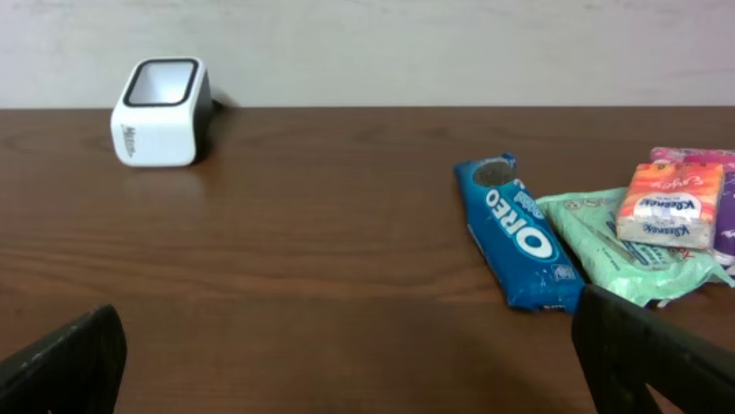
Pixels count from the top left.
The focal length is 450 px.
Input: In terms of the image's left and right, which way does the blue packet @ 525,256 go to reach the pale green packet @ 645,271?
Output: Right.
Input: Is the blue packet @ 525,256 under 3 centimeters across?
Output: Nope.
